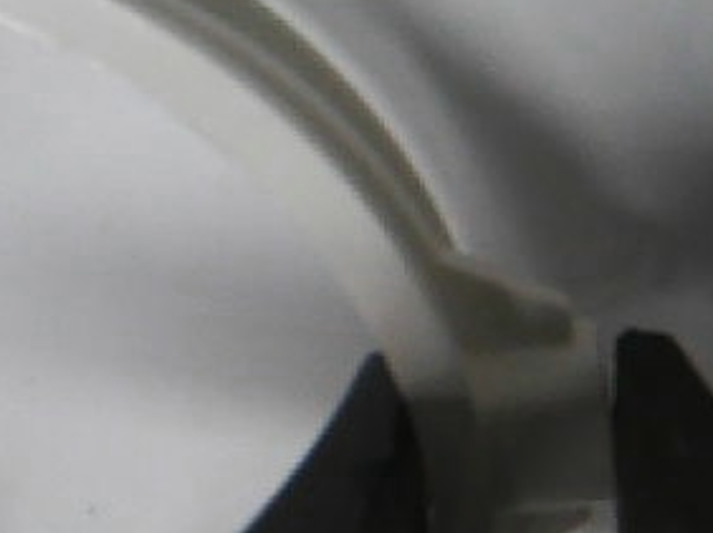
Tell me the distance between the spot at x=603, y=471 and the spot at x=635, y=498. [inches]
Approximately 0.2 in.

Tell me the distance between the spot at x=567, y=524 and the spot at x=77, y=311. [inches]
Approximately 3.1 in.

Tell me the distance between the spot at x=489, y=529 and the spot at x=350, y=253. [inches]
Approximately 1.1 in.

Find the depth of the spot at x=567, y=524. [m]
Estimated at 0.084 m.

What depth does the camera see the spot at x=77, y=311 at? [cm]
It's 14.7 cm away.

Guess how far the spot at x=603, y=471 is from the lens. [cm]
It's 9.0 cm away.

